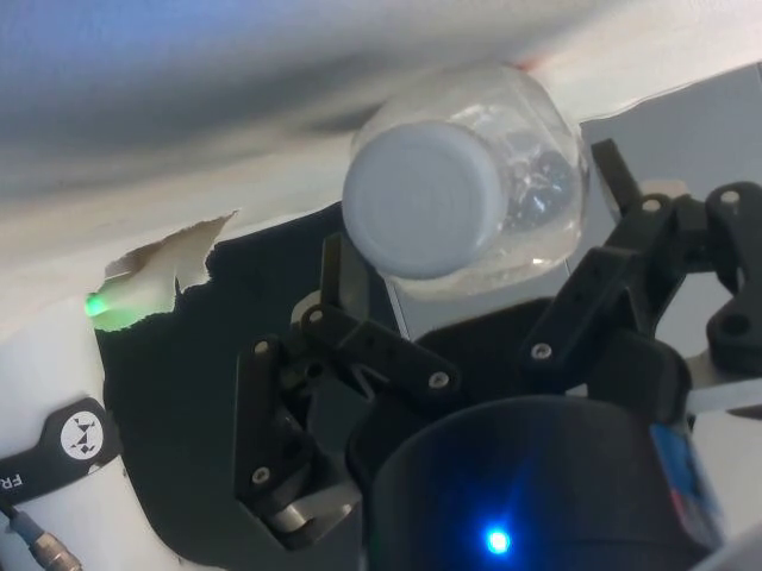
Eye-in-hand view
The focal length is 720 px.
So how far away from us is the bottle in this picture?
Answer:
Roughly 5.5 in.
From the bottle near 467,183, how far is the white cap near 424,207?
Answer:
My estimate is 0.4 in.
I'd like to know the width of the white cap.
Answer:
Approximately 1.3 in.
